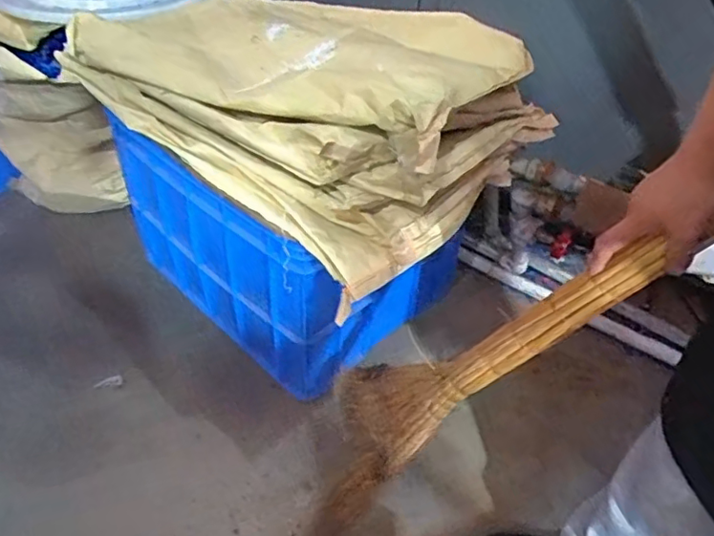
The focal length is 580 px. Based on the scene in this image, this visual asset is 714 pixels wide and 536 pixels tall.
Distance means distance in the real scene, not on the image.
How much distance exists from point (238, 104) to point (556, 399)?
83.2 centimetres

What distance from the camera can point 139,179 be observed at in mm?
1129

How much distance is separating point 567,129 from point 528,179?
121 mm

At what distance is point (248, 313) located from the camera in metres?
1.052

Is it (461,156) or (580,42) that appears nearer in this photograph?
(461,156)

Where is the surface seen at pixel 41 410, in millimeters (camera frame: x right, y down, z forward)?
(-588, 265, 1053)

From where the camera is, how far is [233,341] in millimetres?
1192

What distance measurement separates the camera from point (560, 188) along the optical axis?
42.05 inches

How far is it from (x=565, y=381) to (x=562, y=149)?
18.00 inches

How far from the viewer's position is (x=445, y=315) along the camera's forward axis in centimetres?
133.3

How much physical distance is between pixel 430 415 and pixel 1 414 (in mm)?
813

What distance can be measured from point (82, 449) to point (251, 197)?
54.1 centimetres

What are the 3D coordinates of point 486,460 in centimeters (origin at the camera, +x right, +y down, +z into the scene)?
(22.7, 33.9, 104.5)

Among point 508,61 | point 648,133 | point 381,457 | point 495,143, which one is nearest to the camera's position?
point 381,457

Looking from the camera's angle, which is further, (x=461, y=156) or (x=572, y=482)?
(x=572, y=482)

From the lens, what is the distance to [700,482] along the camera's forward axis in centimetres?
62.4

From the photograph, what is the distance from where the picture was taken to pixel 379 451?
32.13 inches

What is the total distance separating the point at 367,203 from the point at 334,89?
0.158m

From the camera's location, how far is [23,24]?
123.2 cm

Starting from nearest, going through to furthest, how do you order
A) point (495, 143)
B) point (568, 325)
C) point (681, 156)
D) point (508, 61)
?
1. point (681, 156)
2. point (568, 325)
3. point (495, 143)
4. point (508, 61)

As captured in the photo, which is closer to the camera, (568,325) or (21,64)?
(568,325)

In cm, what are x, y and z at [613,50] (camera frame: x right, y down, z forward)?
(47.1, -40.2, 108.8)

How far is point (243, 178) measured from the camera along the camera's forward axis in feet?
2.936
